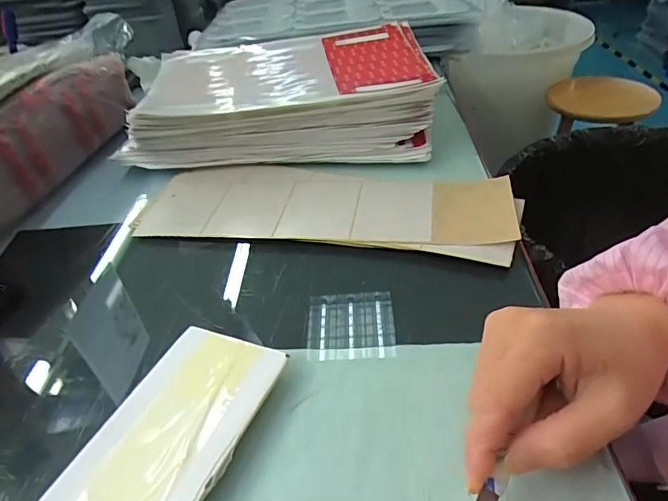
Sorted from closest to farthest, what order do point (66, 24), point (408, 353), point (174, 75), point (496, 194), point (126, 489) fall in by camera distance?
point (126, 489)
point (408, 353)
point (496, 194)
point (174, 75)
point (66, 24)

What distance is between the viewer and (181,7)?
2.780 ft

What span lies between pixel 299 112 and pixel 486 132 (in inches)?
50.06

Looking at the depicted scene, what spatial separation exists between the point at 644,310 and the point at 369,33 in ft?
1.630

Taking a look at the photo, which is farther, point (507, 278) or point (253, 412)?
point (507, 278)

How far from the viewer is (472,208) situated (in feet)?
1.357

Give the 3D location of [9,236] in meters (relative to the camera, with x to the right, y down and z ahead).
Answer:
(-0.322, -0.013, 0.472)

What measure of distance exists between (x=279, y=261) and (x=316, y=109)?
0.167 m

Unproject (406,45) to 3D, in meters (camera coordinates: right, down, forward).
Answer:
(0.087, -0.245, 0.570)

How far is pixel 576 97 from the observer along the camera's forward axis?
1.422m

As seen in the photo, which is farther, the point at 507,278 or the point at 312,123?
the point at 312,123

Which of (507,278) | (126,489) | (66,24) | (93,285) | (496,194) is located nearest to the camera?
(126,489)

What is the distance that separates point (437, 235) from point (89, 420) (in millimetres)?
1218

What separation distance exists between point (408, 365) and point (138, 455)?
0.542 ft

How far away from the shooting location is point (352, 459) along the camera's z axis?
0.260 m

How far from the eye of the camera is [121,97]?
0.621m

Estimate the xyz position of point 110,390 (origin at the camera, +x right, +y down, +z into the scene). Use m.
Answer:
(-0.565, 0.354, 1.203)

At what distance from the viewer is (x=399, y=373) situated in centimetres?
30.1

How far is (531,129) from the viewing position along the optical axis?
1637 mm

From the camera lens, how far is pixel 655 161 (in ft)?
2.993

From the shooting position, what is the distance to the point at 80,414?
1272 mm

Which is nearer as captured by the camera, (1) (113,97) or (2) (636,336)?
(2) (636,336)

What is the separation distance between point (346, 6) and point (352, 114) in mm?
410
